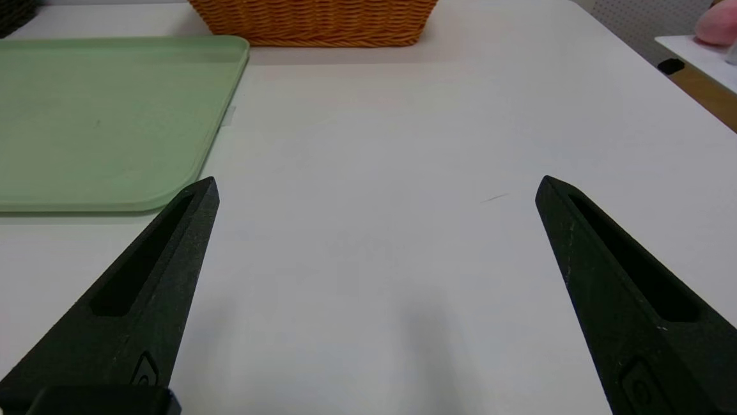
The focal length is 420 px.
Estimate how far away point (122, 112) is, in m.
0.355
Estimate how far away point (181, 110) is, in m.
0.356
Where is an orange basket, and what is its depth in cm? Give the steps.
Location: (289, 11)
Opposite edges: (197, 11), (431, 11)
Span in the image = 431 - 197 = 234 px
Physical span ≈ 23.6 cm
Distance = focal length · physical span / span in the image = 420 · 23.6 / 234 = 42.4 cm
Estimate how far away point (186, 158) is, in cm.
30.4
